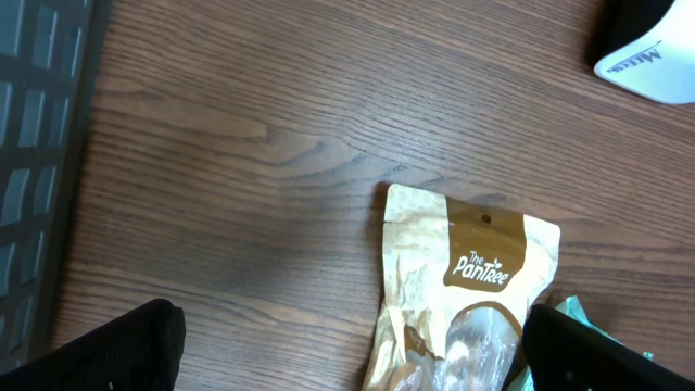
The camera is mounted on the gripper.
- For pixel <675, 166> and pixel <87, 204>, which is farther from the camera?
- pixel <675, 166>
- How far off is pixel <568, 95> from whoever took this picture? A rough figure will do.
- 0.27 m
- How far back from the lens is pixel <492, 24>? A rough figure will do.
- 0.26 m
